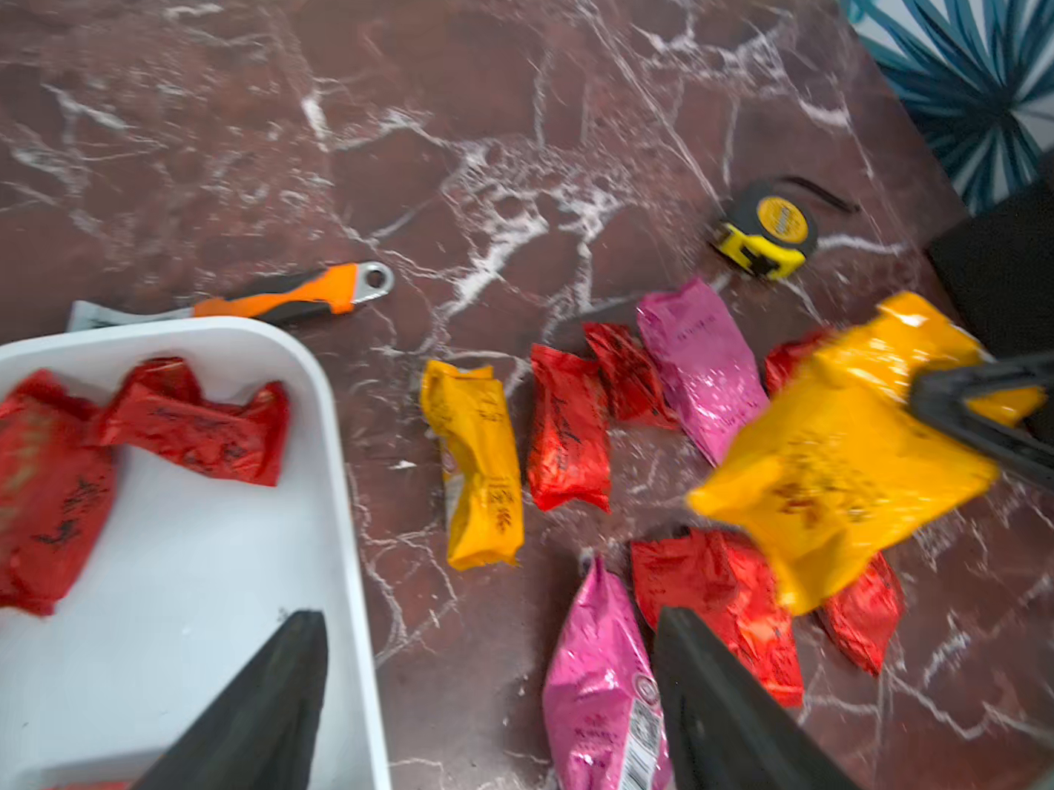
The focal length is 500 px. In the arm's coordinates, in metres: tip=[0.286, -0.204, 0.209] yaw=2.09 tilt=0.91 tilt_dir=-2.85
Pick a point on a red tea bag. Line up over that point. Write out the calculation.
Red tea bag: at (18, 532)
Where the gripper would land: (386, 595)
Gap right in the image ≈ -0.159 m
Gap up in the image ≈ 0.025 m
Image right, in the arm's axes = (cos(yaw), sin(yaw)) = (cos(2.09), sin(2.09)) = (-0.496, 0.868)
Image up, in the arm's axes = (-sin(yaw), cos(yaw)) = (-0.868, -0.496)
Move = gap right * image right + gap up * image up = -0.159 * (-0.496, 0.868) + 0.025 * (-0.868, -0.496) = (0.057, -0.150) m
Target = tip + move = (0.286, -0.204) + (0.057, -0.150) = (0.343, -0.354) m
Length of the move = sqrt(0.057^2 + (-0.150)^2) = 0.160 m
Lined up before moving (within 0.02 m)? 0.160 >= 0.02, so no
